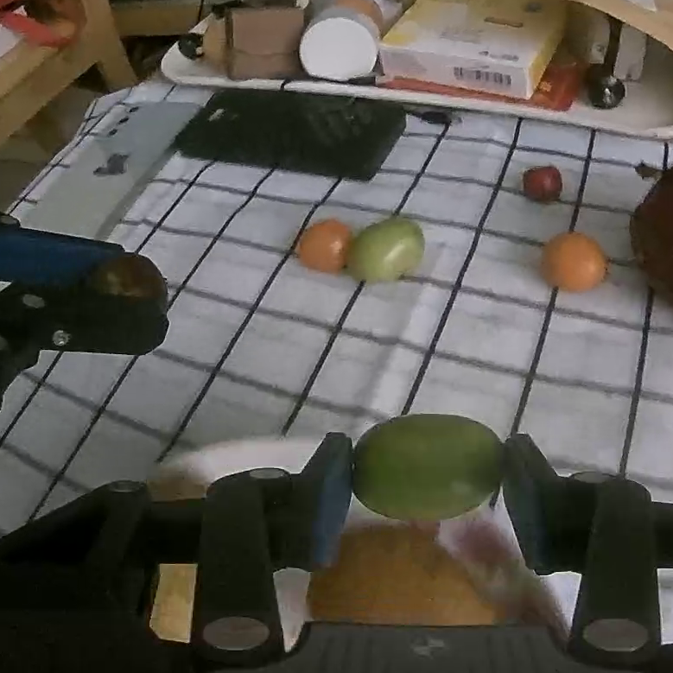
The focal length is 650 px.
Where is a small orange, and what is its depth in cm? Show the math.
Pixel: (325, 245)
Edges: (316, 270), (330, 218)
Apparent span = √((330 - 316)² + (270 - 218)²) = 54 px
Real span ≈ 2.7 cm
Distance from the camera = focal length × real span / apparent span = 650 × 2.7 / 54 = 32.5 cm
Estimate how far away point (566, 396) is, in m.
0.27
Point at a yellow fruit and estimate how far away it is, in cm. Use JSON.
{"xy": [403, 574], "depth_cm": 18.4}
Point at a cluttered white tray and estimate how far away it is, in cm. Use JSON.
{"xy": [662, 116], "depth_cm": 39.1}
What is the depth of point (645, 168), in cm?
36.1
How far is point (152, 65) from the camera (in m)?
0.94
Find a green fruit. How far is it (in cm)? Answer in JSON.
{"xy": [387, 250], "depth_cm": 30.5}
